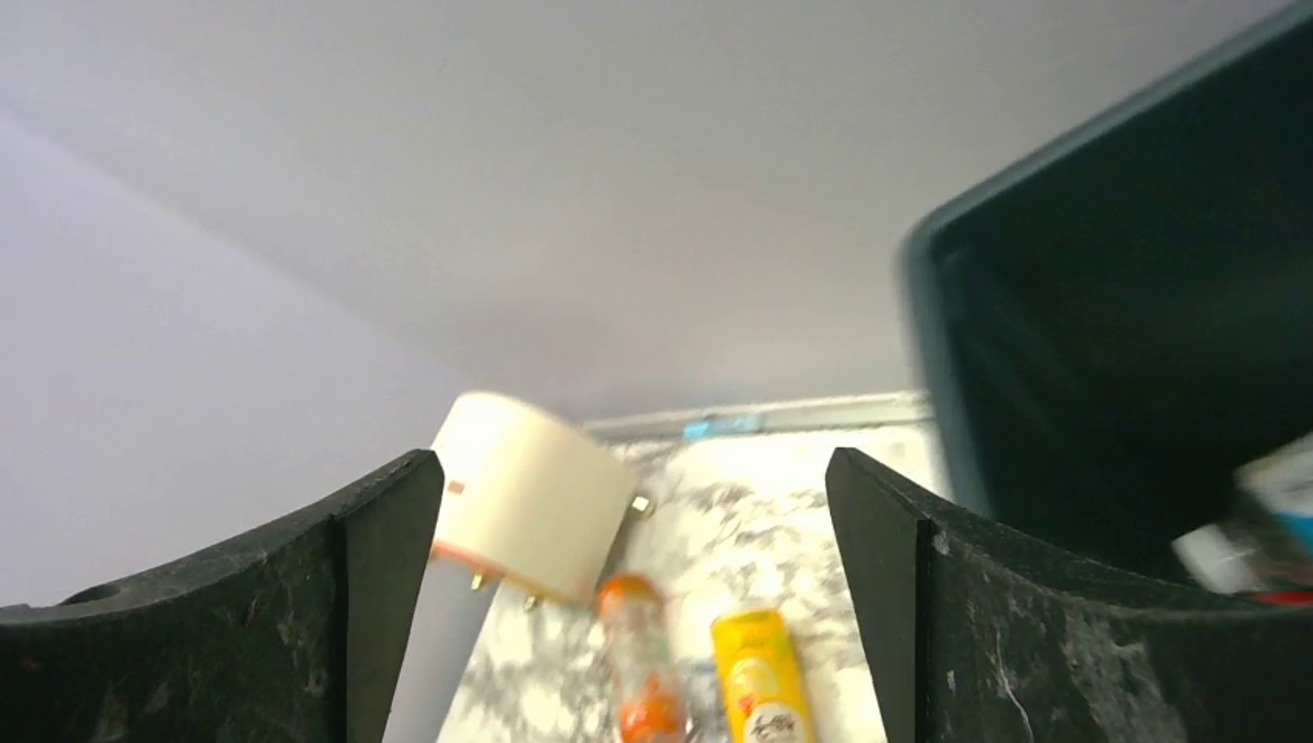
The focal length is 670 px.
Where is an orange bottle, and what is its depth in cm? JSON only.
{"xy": [630, 604], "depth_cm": 70.0}
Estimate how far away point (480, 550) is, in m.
0.66
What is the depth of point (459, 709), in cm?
90.0
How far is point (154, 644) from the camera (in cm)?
6.5
